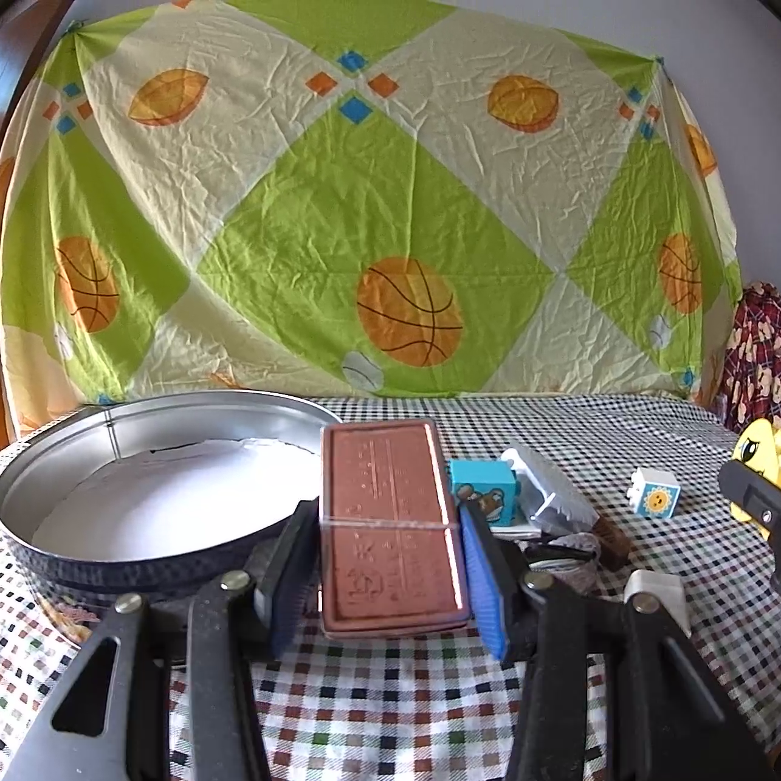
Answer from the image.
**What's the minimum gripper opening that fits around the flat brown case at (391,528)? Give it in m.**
Around 0.041 metres

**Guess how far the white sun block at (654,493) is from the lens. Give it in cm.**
Around 24.9 centimetres

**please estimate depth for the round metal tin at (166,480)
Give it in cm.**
Around 28.5 centimetres

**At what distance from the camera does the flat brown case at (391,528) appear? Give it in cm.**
Around 10.7 centimetres

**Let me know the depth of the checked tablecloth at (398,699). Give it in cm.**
Around 12.6 centimetres

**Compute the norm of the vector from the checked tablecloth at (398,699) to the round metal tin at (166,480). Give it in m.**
Around 0.263 metres

